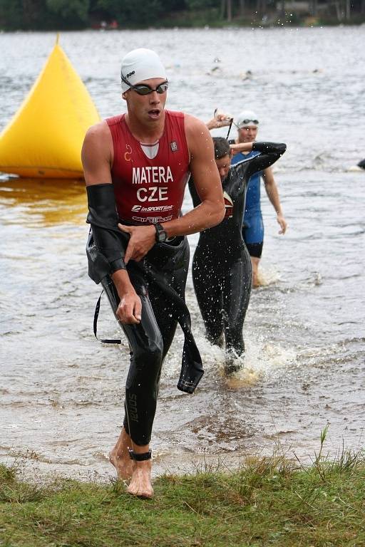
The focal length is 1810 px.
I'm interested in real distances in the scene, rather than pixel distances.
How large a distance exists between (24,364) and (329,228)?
1063 cm

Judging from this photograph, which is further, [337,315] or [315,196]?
[315,196]

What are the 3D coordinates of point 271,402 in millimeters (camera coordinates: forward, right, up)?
(12312, 604, -880)

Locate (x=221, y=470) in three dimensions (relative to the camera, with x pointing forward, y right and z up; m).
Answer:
(9.20, 0.20, -1.00)

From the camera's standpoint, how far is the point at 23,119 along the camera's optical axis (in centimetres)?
2969

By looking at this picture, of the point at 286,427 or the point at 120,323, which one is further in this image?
the point at 286,427

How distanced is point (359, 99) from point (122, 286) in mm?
49670

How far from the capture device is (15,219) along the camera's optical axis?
982 inches

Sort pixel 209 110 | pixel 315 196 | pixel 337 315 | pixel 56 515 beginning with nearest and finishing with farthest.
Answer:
pixel 56 515 < pixel 337 315 < pixel 315 196 < pixel 209 110

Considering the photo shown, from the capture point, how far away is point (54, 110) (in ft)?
96.8

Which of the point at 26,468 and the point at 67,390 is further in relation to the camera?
the point at 67,390

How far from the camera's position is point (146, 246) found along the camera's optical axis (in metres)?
8.46

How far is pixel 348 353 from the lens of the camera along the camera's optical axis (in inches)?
566

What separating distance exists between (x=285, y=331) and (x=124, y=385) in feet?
9.36

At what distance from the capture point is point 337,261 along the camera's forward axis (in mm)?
20766

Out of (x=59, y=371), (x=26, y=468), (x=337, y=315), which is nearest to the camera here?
(x=26, y=468)

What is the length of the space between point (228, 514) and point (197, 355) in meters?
1.44

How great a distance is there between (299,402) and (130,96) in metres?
4.27

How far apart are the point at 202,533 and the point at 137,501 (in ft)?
2.40

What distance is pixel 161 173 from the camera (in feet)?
28.0

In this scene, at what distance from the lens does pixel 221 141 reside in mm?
12258

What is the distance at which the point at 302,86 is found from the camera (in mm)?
68312

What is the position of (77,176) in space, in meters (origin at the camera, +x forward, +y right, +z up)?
(29.66, -1.72, 1.58)
